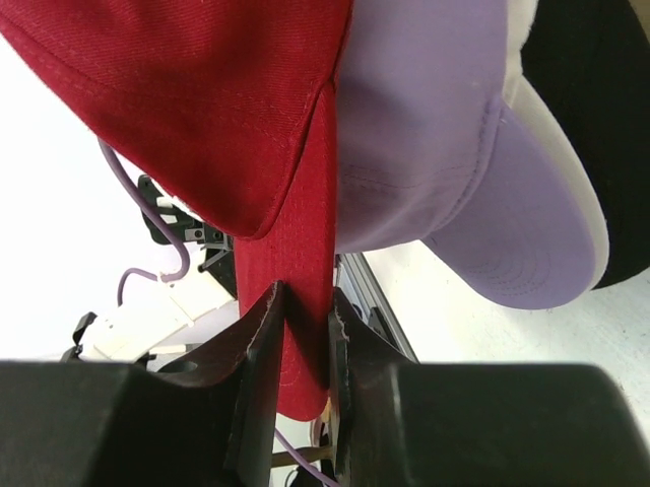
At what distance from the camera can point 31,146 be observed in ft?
2.042

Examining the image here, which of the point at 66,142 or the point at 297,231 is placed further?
the point at 66,142

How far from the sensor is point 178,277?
453 millimetres

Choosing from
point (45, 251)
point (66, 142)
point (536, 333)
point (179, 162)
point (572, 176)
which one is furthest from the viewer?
point (45, 251)

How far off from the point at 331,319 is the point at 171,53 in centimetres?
7.7

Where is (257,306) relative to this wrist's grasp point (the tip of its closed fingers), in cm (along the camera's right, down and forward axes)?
(-1.4, 0.0, -3.3)

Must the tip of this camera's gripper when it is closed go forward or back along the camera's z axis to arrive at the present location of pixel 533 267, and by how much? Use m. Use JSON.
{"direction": "forward", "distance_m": 0.032}

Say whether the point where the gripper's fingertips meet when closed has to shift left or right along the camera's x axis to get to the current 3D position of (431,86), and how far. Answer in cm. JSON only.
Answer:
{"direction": "right", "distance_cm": 3.7}

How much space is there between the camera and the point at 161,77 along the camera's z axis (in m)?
0.097

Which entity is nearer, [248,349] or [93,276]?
[248,349]

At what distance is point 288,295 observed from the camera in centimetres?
14.1

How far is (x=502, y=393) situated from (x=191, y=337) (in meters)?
0.818

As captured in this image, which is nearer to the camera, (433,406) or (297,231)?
(433,406)

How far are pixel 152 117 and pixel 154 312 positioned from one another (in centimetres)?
40.7

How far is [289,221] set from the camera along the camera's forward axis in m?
0.126

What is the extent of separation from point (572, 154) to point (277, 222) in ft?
0.347

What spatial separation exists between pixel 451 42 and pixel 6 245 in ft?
2.805

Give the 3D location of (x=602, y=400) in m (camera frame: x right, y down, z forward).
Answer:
(0.022, 0.012, 0.032)

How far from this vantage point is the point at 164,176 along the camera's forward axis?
4.47 inches

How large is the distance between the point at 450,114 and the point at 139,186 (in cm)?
33.6

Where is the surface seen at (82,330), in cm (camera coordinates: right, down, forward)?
(-28.8, 9.6, 46.8)

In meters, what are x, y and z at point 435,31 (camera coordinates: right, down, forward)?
(0.030, -0.059, 0.106)

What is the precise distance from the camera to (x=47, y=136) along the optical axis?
619 millimetres

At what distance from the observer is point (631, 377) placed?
23.1 centimetres

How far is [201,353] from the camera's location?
0.082m

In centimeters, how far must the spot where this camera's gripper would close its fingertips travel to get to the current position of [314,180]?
5.2

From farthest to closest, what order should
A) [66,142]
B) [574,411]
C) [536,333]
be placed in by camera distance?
[66,142] > [536,333] > [574,411]
